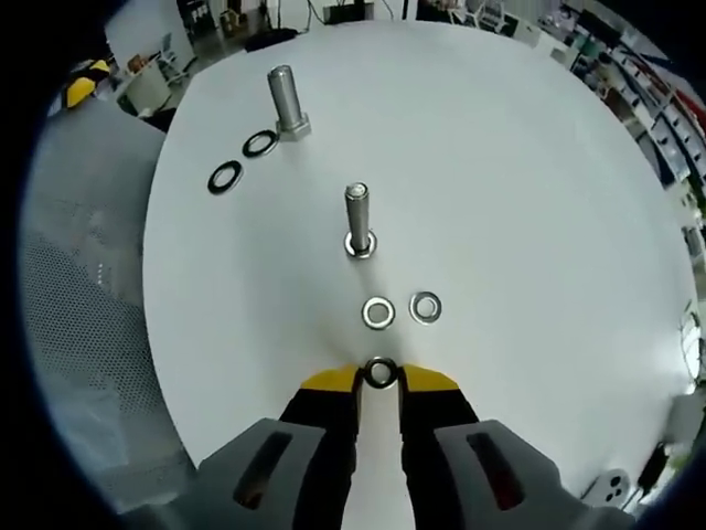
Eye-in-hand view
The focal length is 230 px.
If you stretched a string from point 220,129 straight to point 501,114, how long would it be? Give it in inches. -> 12.7 in
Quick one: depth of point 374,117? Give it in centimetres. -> 18.5 cm
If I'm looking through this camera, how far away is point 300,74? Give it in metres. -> 0.219 m
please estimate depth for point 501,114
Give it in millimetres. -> 200 mm
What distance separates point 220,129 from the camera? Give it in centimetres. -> 18.7 cm
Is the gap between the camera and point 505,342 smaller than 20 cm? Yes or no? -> Yes
